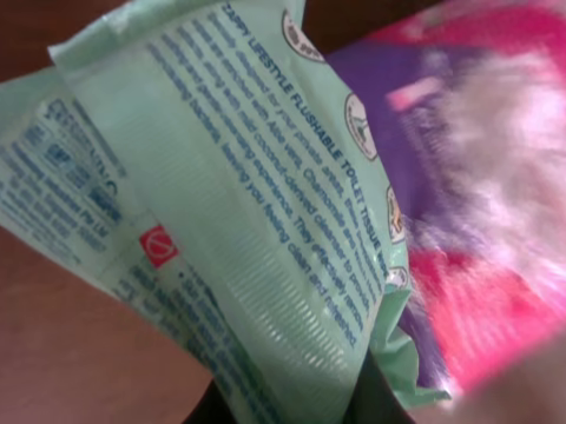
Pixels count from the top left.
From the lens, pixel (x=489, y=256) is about 5 inches away.
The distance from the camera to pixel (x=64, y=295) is 6 inches.
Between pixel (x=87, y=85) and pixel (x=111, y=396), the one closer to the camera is pixel (x=87, y=85).
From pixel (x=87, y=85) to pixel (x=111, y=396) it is 6 inches.
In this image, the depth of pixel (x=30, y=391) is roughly 6 inches.
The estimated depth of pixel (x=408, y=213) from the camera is 5 inches.
